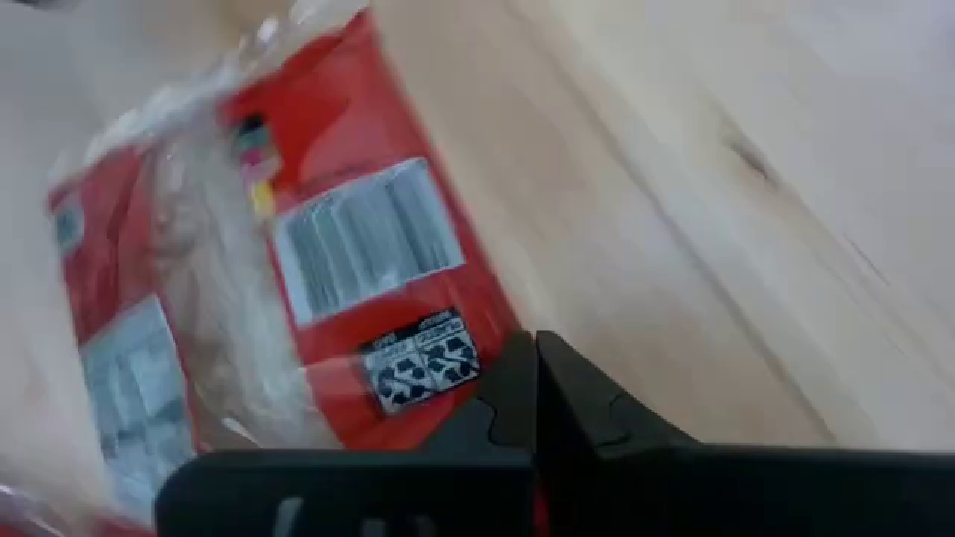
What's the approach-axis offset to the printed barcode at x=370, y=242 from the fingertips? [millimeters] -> Along the tool axis, the printed barcode at x=370, y=242 sits beyond the tool tip by 16mm.
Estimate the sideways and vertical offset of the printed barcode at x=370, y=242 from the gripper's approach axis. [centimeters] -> The sideways and vertical offset from the gripper's axis to the printed barcode at x=370, y=242 is 3.7cm to the left and 2.2cm up.
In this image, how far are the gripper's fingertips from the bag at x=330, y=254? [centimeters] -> From the fingertips, the distance to the bag at x=330, y=254 comes to 5.3cm.
